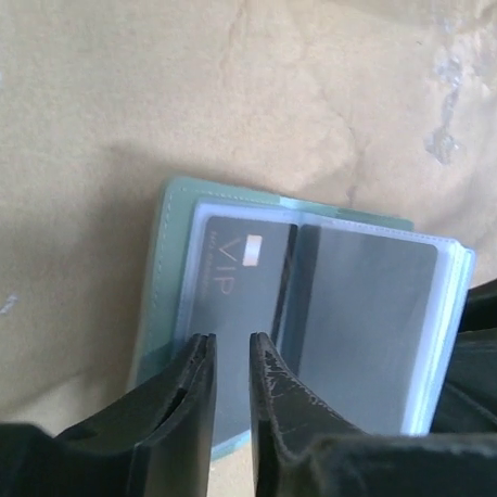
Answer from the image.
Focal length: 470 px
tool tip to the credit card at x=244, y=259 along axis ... 0.034 meters
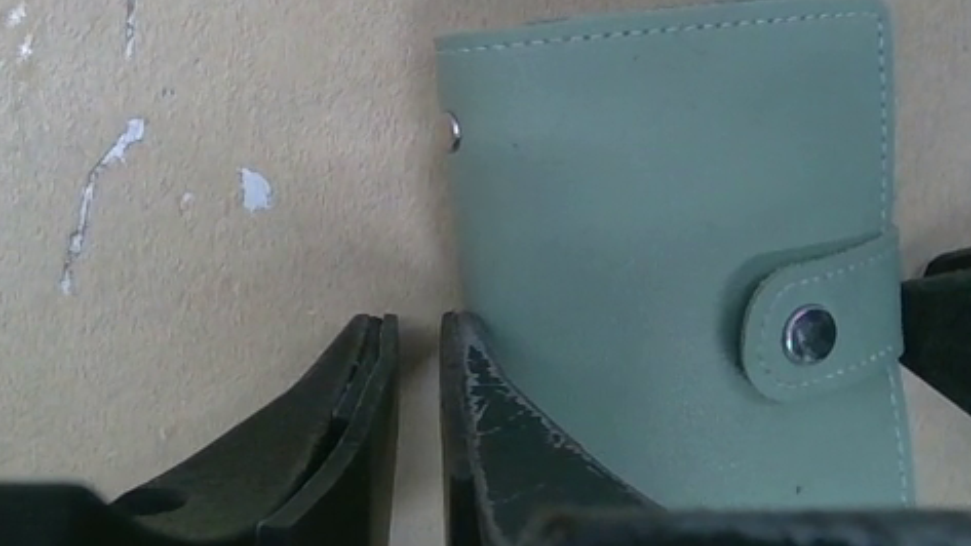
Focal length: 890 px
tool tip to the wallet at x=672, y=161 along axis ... 0.014 meters
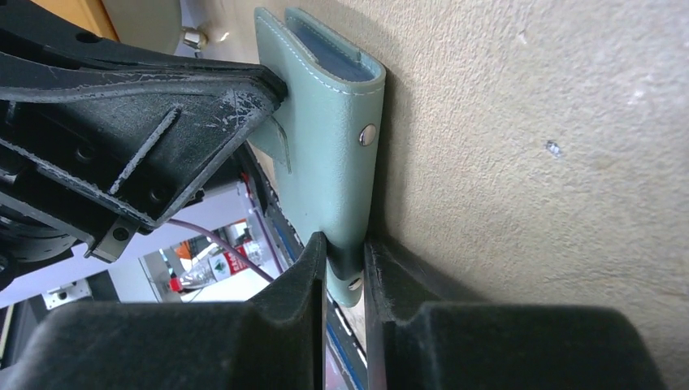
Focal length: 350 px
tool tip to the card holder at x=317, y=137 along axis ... 0.006 meters
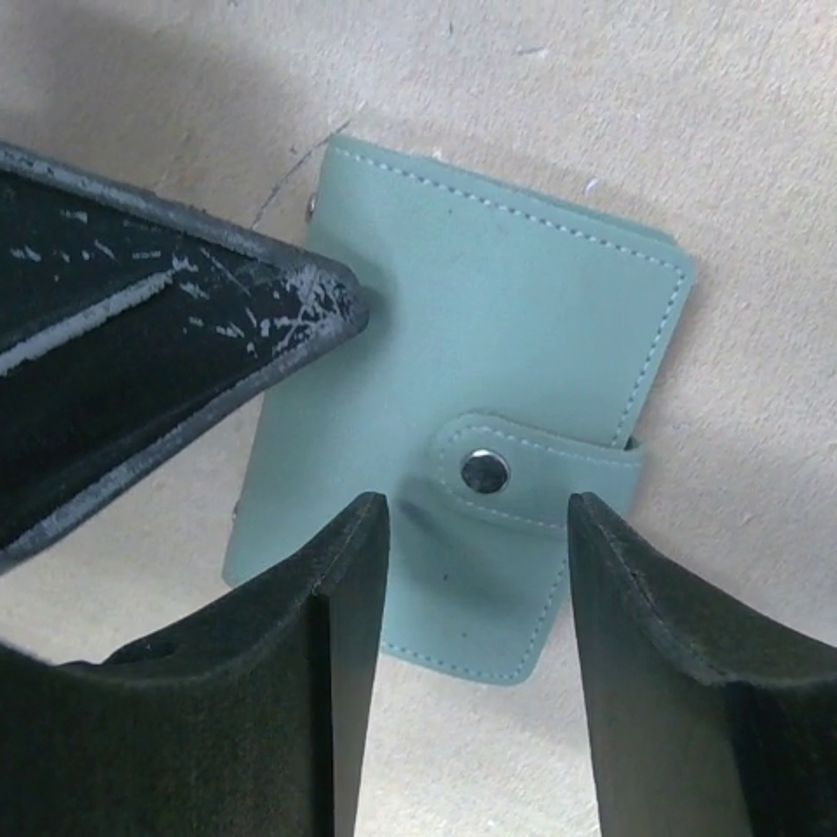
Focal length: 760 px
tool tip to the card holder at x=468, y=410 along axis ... 0.022 meters
